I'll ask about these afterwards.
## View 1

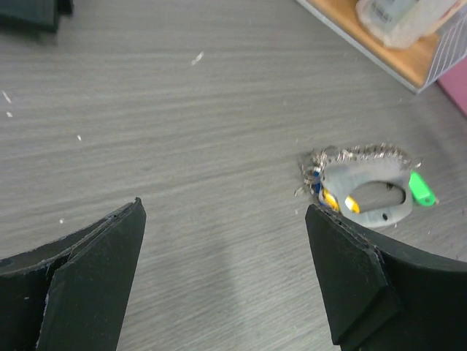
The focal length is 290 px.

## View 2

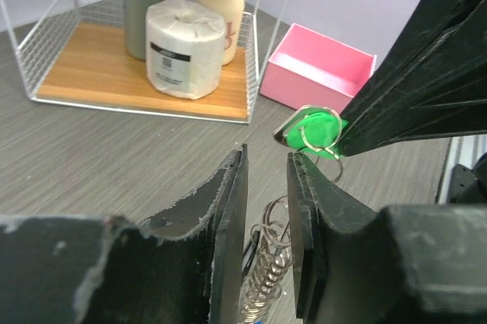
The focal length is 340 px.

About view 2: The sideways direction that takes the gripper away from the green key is left.
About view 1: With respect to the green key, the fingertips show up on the left side of the frame.
